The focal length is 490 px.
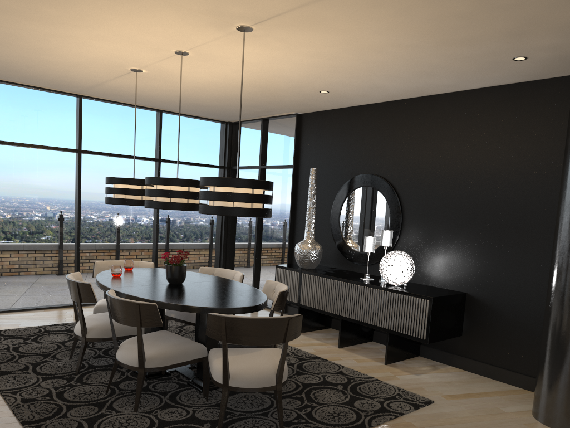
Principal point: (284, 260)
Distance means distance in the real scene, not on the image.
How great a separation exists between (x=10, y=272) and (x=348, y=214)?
13.8 ft

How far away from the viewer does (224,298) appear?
12.4 ft

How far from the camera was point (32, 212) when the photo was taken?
609 centimetres

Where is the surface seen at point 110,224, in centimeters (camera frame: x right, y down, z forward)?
(-239, -50, 673)

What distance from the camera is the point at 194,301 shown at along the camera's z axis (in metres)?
3.64

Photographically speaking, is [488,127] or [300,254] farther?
[300,254]

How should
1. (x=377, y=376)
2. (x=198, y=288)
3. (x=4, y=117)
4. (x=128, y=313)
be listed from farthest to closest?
(x=4, y=117), (x=377, y=376), (x=198, y=288), (x=128, y=313)

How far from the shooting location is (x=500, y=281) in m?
4.59

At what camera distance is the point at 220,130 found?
764 cm

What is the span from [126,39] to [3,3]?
88cm

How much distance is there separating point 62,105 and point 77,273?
287 cm

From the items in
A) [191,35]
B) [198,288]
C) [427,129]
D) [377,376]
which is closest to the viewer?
[191,35]

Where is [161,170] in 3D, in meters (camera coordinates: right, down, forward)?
(-1.78, -1.31, 7.11)

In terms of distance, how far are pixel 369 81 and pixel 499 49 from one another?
4.43 ft

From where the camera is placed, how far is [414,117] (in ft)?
17.2

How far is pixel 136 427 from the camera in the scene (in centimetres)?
320

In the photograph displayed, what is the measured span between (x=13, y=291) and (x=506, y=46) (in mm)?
5869

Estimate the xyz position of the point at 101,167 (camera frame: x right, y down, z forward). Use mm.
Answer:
(-2447, -1249, 6557)

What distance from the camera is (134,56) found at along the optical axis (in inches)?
171

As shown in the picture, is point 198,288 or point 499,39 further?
point 198,288

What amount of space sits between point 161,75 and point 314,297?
2.87 m

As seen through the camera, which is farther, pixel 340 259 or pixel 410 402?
pixel 340 259

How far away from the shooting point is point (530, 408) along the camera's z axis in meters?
3.99
